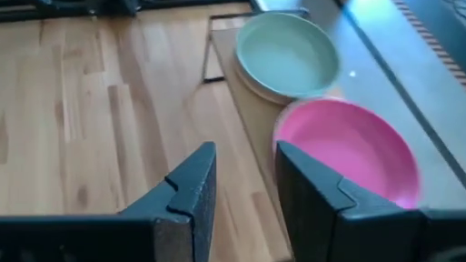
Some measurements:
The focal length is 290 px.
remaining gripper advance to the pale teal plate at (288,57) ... 431 mm
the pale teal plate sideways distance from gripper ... Right: 113 mm
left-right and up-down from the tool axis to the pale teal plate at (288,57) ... Right: 113 mm, down: 53 mm
